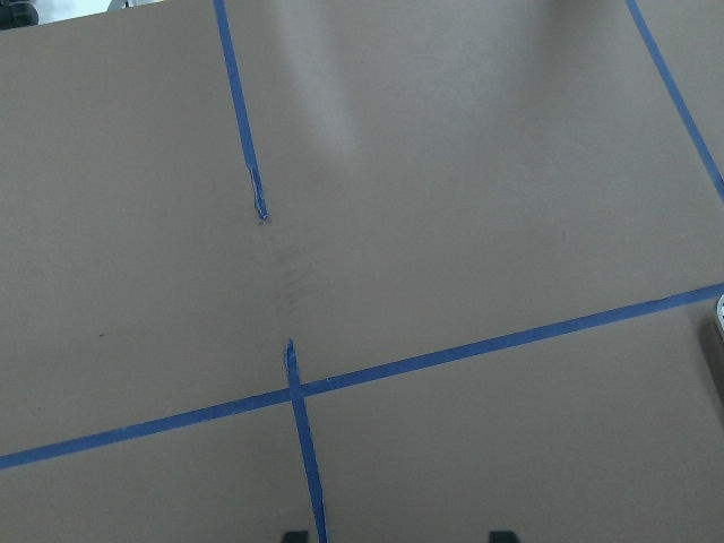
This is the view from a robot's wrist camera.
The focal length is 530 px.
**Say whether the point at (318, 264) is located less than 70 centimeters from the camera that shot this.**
yes

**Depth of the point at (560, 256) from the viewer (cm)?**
around 45 centimeters

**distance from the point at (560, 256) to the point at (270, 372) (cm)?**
around 26 centimeters

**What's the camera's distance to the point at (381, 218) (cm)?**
around 46 centimeters

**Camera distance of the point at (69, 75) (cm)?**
around 50 centimeters

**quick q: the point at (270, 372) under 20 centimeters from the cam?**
no

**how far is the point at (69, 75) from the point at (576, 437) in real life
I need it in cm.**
around 55 centimeters

